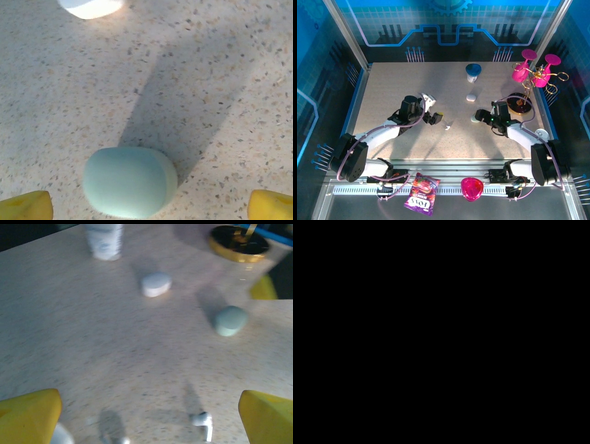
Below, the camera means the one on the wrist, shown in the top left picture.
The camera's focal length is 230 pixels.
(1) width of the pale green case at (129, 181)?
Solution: 0.040 m
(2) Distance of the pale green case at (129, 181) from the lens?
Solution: 0.132 m
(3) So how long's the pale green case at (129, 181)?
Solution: 0.061 m
